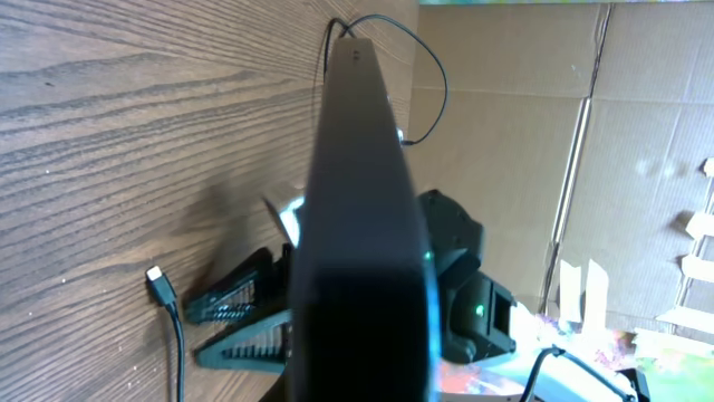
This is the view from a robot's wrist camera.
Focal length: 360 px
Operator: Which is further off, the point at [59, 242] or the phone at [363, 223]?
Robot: The point at [59, 242].
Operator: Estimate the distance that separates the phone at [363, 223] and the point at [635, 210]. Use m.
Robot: 1.11 m.
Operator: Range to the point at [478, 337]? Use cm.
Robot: 31 cm.
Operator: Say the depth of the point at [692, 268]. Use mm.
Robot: 902 mm.
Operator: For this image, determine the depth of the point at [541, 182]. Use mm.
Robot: 968 mm.
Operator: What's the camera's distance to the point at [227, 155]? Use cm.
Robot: 30 cm.
